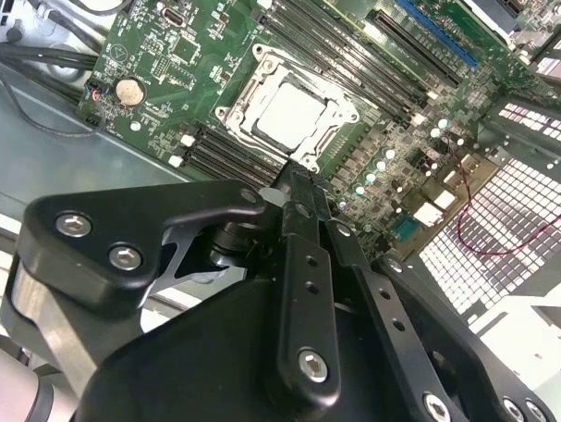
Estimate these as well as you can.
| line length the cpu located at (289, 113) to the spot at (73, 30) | 0.175 meters |
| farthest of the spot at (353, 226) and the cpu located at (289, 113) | the spot at (353, 226) |
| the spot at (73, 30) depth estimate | 0.268 meters |
